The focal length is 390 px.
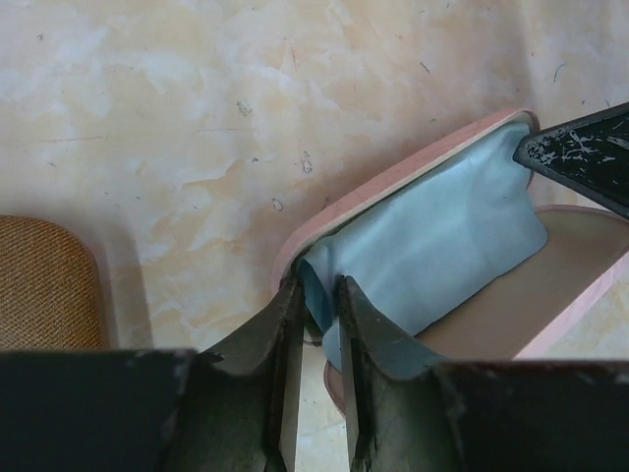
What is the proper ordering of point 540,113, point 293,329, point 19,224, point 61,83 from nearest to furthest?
point 293,329 < point 19,224 < point 61,83 < point 540,113

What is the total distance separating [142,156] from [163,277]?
52 millimetres

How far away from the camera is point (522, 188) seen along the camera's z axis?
203mm

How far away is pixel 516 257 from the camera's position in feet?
0.657

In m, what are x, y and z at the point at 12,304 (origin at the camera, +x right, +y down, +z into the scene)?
(-0.092, 0.020, 0.114)

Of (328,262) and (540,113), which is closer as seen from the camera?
(328,262)

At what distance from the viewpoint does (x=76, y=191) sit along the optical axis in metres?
0.152

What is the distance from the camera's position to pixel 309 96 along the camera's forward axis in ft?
0.616

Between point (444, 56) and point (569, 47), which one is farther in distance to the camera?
point (569, 47)

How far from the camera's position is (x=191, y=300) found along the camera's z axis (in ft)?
0.537

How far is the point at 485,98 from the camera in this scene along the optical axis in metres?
0.224

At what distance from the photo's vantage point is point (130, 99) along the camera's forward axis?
161 mm

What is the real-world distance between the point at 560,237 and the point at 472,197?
0.055 metres

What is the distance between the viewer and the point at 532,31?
0.241 meters

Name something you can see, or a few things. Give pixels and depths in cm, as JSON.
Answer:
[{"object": "pink case", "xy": [393, 177], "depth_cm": 16.4}, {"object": "light blue cloth", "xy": [442, 237], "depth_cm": 18.9}, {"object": "brown plaid case", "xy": [44, 285], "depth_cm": 11.9}]

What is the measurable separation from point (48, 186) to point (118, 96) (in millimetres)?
46

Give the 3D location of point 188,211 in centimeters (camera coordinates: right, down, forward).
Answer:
(-5.7, -1.1, 16.6)

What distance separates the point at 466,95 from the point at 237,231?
0.153 meters
